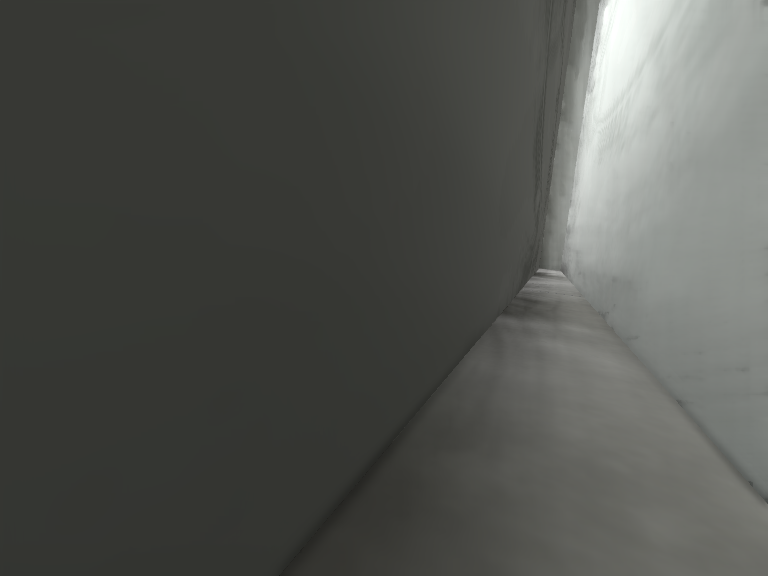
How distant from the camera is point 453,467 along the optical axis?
0.178 metres

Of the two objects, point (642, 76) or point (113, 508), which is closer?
point (113, 508)

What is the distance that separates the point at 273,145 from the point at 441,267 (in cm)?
16.5

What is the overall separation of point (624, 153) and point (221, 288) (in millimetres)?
822

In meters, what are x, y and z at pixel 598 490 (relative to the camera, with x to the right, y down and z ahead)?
(0.092, 0.086, 0.170)

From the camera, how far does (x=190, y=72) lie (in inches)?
2.60

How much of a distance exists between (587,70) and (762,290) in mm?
3533

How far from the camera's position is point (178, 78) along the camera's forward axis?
6.4cm

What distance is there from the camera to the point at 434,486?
0.162 meters

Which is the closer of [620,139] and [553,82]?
[620,139]

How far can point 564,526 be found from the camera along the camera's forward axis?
0.477 feet

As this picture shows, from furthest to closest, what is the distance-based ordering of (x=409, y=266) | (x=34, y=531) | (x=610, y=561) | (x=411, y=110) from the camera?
1. (x=409, y=266)
2. (x=411, y=110)
3. (x=610, y=561)
4. (x=34, y=531)

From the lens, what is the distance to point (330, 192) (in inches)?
4.40

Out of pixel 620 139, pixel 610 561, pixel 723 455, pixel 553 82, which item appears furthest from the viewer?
pixel 553 82

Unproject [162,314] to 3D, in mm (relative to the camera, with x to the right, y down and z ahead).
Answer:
(-37, 4, 67)

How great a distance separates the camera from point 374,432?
17.0 cm

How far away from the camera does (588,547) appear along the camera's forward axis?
0.446 feet

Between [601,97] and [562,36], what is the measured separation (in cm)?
27.2

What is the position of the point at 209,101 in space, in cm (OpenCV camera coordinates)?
(-3.1, -3.3, 7.0)

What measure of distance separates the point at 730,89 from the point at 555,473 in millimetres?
291

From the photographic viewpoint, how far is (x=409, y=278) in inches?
7.35

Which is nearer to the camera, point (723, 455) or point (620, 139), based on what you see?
point (723, 455)

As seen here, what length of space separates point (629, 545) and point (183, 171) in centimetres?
17.7
